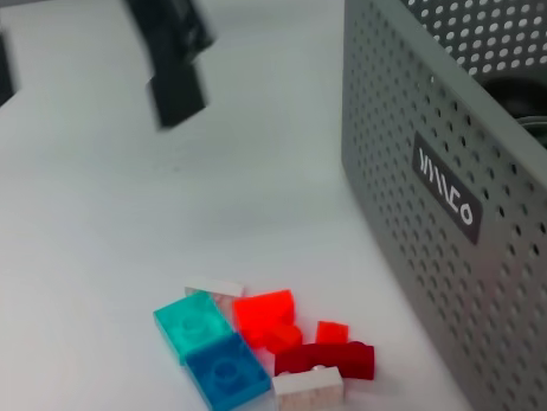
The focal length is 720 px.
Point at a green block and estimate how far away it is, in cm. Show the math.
Location: (191, 322)
Endpoints: (166, 339), (217, 308)
Span in the image = √((217 - 166)² + (339 - 308)²) = 60 px
Physical span ≈ 3.1 cm
Depth = focal length × physical span / span in the image = 720 × 3.1 / 60 = 37.2 cm
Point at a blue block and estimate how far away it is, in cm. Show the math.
Location: (227, 374)
Endpoints: (198, 388), (256, 359)
Span in the image = √((256 - 198)² + (388 - 359)²) = 65 px
Physical span ≈ 3.2 cm
Depth = focal length × physical span / span in the image = 720 × 3.2 / 65 = 35.4 cm
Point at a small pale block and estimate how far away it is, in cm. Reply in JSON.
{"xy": [223, 291], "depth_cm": 39.4}
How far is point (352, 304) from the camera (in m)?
0.390
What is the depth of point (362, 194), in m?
0.423
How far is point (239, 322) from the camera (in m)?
0.373
